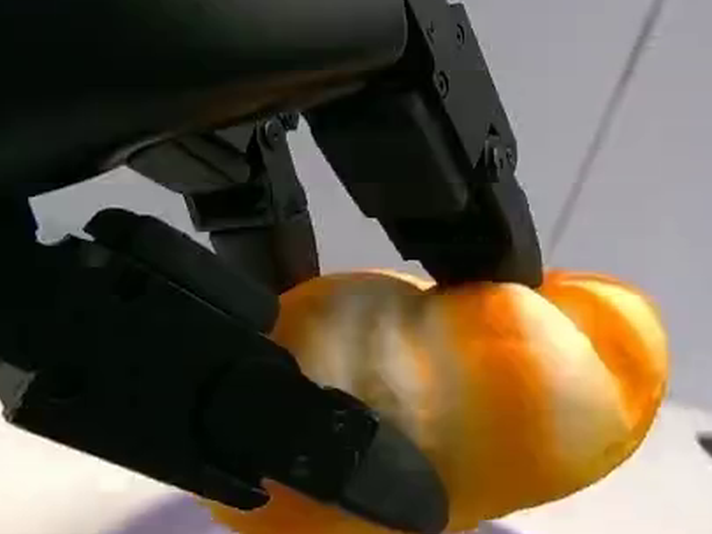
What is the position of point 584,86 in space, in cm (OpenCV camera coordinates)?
(12.4, -9.8, 36.3)

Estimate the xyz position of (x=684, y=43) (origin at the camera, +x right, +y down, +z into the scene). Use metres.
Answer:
(0.175, -0.120, 0.350)

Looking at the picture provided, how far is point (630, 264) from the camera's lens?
0.401 meters

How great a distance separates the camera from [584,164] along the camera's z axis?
379 millimetres

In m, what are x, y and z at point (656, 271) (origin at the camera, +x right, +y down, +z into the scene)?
(0.180, 0.003, 0.401)

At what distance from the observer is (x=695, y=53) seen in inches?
13.83

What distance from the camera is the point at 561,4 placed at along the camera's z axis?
350mm

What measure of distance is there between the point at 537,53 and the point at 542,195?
3.13 inches

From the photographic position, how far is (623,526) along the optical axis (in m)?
0.319

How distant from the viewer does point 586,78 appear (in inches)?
14.24

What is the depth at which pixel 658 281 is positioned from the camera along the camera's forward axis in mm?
404

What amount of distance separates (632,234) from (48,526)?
1.054 ft

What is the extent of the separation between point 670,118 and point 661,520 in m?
0.211

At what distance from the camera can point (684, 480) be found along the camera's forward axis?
1.207ft

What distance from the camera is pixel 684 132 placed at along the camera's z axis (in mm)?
367
